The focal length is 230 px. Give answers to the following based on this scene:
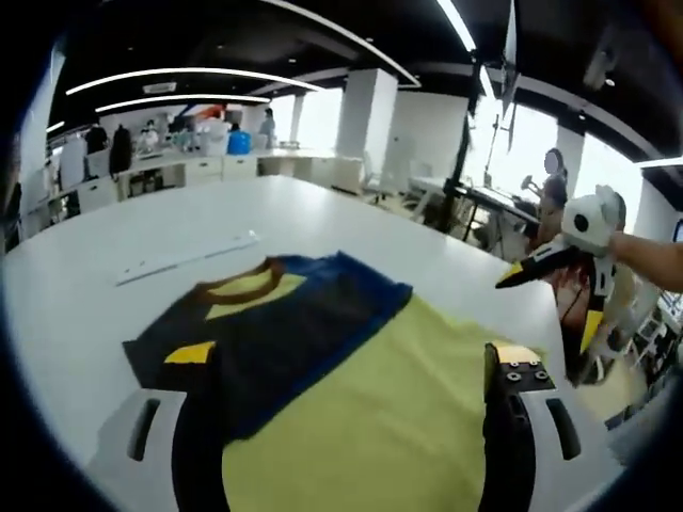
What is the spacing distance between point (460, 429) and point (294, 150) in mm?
3441

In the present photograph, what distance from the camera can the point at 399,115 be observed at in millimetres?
4038

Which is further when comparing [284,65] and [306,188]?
[284,65]

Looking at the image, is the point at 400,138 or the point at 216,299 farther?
the point at 400,138

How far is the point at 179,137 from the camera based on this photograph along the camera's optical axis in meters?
3.425

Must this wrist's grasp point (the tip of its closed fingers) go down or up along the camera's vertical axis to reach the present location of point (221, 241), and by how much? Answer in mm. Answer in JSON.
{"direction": "up", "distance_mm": 71}

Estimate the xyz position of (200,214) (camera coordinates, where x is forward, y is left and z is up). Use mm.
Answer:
(473, 380, 94)

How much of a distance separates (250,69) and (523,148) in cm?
558.9

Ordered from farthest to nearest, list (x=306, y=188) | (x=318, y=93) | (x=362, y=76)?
(x=318, y=93) > (x=362, y=76) > (x=306, y=188)

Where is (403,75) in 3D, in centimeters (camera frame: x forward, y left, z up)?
(324.1, -100.0, 335.9)

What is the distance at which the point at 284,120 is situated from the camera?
506.2 centimetres

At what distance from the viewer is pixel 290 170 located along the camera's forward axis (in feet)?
8.869

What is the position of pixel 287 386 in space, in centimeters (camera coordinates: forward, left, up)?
(16.8, 5.6, -11.8)

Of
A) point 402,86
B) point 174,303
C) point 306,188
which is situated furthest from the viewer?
point 402,86

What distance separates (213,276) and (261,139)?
10.680 ft

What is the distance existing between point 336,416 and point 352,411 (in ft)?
0.049

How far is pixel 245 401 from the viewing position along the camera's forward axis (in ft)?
0.473

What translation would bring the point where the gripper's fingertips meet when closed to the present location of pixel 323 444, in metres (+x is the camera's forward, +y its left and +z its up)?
(0.002, 0.018, -0.097)

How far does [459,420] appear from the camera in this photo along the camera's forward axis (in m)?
0.149

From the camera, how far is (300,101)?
4721 millimetres

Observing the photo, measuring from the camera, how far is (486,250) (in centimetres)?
180.8

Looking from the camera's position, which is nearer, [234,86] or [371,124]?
[371,124]

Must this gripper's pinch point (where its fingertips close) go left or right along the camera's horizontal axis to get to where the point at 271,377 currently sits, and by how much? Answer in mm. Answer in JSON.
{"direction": "left", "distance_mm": 69}

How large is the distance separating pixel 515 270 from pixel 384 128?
4325 millimetres

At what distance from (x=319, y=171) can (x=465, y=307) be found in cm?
281.7

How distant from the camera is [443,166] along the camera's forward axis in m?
3.860

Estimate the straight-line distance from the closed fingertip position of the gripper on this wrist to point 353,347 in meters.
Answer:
0.110
